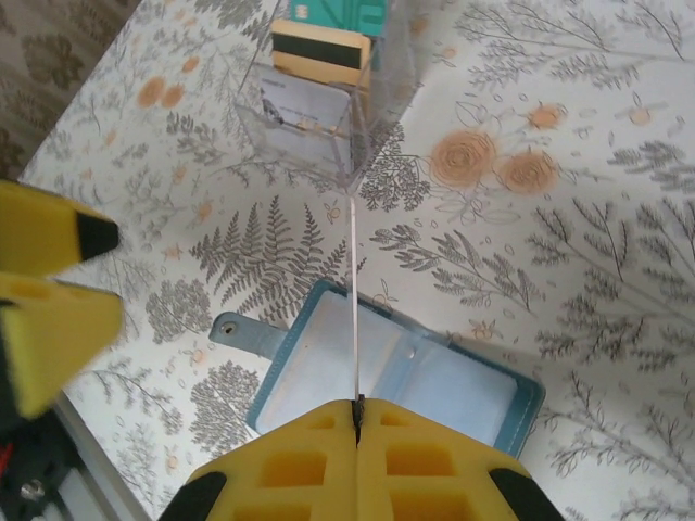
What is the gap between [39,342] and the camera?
0.119 meters

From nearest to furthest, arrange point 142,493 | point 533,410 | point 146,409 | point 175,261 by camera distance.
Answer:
point 533,410
point 142,493
point 146,409
point 175,261

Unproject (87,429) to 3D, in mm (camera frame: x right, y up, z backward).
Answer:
(-208, -133, -331)

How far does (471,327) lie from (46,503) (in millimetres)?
344

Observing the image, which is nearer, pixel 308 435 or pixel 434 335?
pixel 308 435

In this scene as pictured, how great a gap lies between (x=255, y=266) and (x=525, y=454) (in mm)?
209

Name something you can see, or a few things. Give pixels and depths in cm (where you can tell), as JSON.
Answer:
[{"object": "pale card", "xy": [355, 294]}, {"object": "orange card", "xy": [316, 71], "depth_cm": 29.0}, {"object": "clear tray", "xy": [316, 121]}, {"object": "teal card", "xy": [350, 14]}]

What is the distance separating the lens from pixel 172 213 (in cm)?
37.2

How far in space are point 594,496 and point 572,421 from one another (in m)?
0.031

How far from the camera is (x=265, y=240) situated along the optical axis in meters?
0.316

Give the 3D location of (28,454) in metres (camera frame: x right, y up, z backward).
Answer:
(-0.256, -0.154, -0.333)

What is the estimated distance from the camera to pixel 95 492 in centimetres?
30.6

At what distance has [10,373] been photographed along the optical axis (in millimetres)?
115

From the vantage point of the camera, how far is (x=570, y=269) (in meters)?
0.221

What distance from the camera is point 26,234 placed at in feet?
0.665

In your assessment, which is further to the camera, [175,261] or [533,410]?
[175,261]

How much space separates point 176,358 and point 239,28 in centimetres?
32.4

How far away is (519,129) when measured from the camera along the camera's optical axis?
25.9 cm
